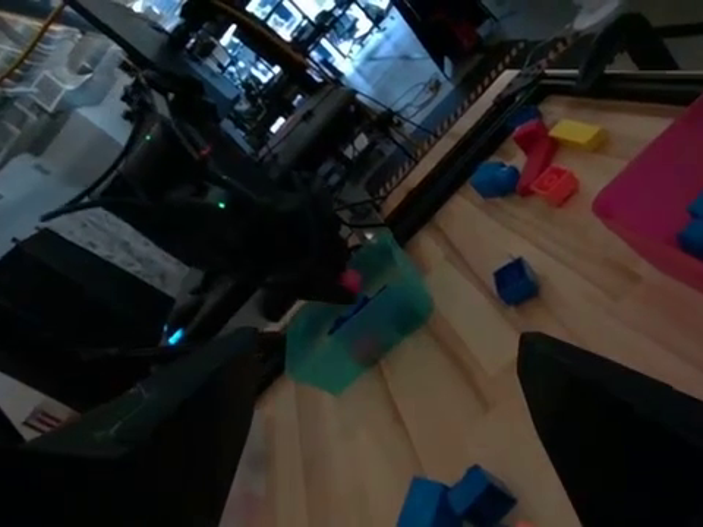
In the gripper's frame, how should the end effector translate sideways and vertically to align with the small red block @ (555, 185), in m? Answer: 0.192 right and 0.034 down
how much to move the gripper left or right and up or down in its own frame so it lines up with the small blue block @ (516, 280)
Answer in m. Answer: 0.138 right and 0.105 down
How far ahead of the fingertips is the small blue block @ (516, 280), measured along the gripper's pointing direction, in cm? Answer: 29.7
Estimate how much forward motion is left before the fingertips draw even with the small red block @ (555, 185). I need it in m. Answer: 0.369
